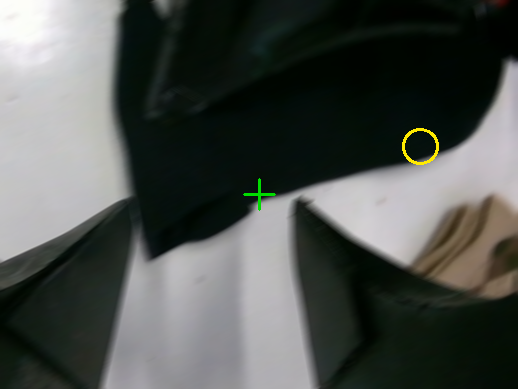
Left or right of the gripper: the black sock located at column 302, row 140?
right
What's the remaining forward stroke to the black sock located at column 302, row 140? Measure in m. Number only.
0.058
